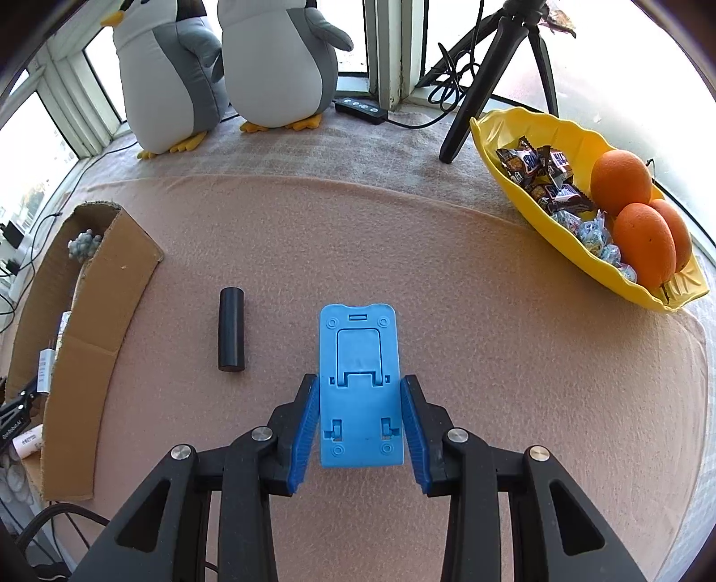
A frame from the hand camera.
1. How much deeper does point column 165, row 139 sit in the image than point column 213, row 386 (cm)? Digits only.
9.8
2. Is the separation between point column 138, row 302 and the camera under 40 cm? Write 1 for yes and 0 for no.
1
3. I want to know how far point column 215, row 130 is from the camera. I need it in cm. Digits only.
28.2
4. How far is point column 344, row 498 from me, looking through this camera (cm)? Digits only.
12.7
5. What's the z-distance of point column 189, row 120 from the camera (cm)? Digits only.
23.9
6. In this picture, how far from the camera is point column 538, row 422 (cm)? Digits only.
13.3
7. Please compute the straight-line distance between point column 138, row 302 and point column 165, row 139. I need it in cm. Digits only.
25.1
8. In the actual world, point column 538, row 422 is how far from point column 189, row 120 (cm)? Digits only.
46.4
